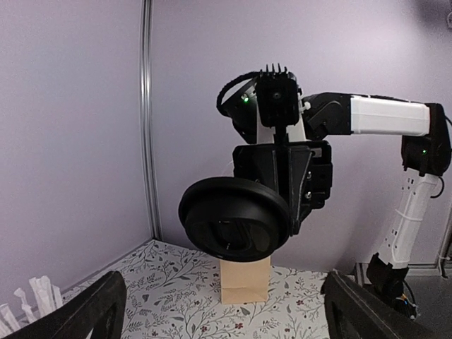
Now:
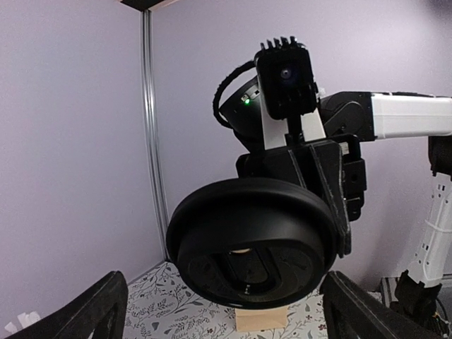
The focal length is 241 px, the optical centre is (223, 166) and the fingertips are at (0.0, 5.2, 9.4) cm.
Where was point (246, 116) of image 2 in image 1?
[244, 112]
